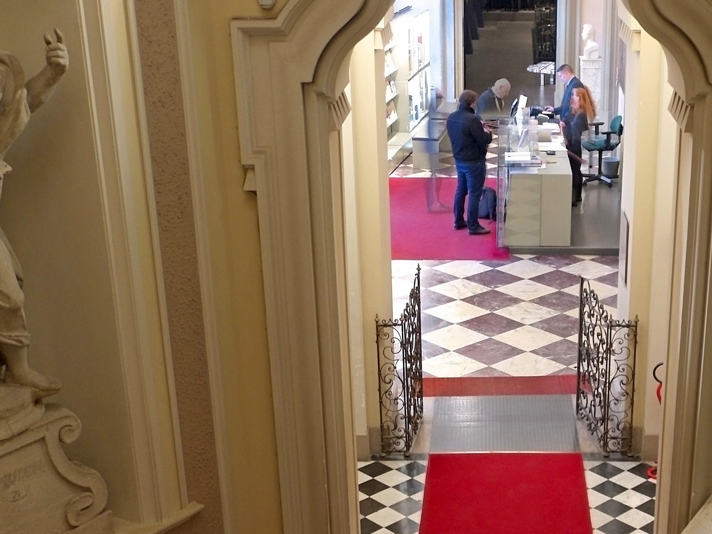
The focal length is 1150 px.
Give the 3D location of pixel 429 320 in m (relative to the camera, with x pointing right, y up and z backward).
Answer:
(0.73, -0.53, -11.32)

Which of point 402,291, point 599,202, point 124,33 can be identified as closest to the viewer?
point 124,33

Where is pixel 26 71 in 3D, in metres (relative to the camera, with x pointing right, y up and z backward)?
(-1.31, 0.78, -4.91)

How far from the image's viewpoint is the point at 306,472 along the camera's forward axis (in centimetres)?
558

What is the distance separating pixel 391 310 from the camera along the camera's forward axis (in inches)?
361

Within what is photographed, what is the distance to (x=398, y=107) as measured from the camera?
1813cm

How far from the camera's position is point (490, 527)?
7.37m

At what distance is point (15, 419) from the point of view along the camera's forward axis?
4.88m

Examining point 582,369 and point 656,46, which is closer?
point 656,46

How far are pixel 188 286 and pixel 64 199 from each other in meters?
0.62

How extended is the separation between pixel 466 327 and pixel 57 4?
6907 mm

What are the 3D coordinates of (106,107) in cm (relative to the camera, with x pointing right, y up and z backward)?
(-98, 63, -481)

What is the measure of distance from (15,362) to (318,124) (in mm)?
1619

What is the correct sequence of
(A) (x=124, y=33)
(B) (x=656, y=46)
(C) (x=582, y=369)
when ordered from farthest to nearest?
(C) (x=582, y=369), (B) (x=656, y=46), (A) (x=124, y=33)

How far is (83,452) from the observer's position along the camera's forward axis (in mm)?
5347

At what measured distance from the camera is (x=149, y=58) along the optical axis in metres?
4.91

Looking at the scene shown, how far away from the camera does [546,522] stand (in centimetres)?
738

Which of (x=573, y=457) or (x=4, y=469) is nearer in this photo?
(x=4, y=469)

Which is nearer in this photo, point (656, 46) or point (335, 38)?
point (335, 38)

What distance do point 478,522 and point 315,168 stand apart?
10.7 ft

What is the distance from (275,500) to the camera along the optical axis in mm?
5674

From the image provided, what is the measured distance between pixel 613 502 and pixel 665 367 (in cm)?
173

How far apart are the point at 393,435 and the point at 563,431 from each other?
1.32m
